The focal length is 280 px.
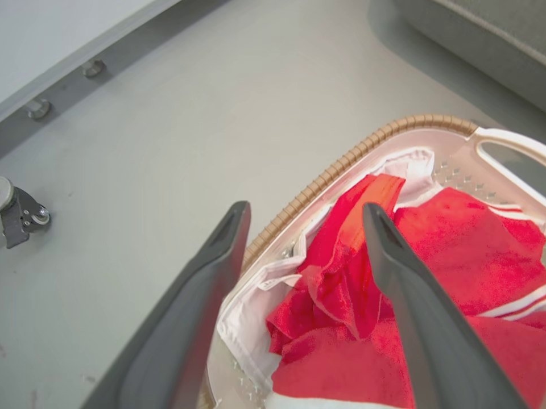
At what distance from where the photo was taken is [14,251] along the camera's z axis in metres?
0.407

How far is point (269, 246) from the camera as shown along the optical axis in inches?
8.47

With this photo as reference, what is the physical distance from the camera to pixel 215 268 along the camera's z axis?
7.8cm

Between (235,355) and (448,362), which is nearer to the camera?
(448,362)

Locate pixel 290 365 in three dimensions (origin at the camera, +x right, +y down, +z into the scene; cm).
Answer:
(1.3, 12.0, 20.7)

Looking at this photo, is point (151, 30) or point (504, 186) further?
point (151, 30)

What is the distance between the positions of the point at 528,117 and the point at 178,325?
0.512 metres

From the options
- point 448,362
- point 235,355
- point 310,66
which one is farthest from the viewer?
point 310,66

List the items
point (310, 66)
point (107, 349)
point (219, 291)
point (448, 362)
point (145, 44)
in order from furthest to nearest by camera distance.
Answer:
point (145, 44) → point (310, 66) → point (107, 349) → point (219, 291) → point (448, 362)

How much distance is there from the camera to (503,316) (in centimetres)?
18.5

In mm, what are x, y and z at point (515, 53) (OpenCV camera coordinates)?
(278, -175, 276)

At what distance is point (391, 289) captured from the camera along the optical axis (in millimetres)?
76

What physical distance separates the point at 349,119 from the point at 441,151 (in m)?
0.183

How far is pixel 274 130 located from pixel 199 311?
1.197ft

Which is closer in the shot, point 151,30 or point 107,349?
point 107,349

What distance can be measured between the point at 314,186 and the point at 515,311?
0.176m

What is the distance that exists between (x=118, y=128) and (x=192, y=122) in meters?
0.121

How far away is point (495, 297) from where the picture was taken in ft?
0.604

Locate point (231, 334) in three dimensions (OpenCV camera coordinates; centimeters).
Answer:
(-2.9, 9.4, 20.5)

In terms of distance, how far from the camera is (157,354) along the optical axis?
0.058m

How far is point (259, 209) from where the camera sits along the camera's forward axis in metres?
0.372

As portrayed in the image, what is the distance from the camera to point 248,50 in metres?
0.460
